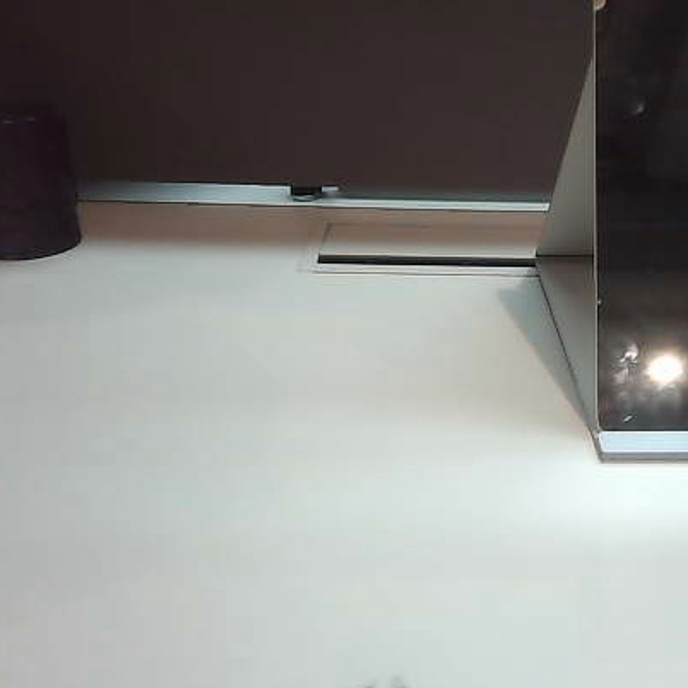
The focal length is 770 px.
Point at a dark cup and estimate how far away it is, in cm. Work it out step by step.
Location: (9, 149)
Edges: (0, 106), (26, 259)
Span in pixels = √((26 − 0)² + (259 − 106)²) = 155 px
Real span ≈ 10.0 cm
Depth = focal length × real span ÷ span in pixels = 770 × 10.0 ÷ 155 = 49.7 cm
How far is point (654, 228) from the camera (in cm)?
38.9
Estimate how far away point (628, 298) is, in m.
0.389
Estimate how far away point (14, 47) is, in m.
0.592
